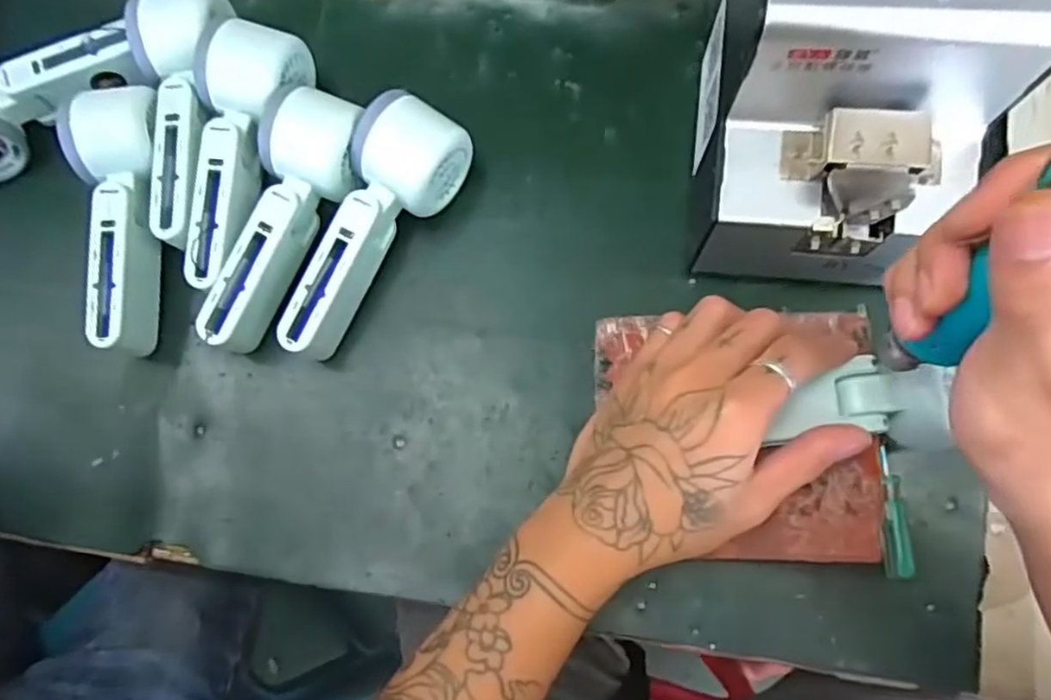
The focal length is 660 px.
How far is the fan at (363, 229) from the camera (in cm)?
40.1
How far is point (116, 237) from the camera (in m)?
0.395
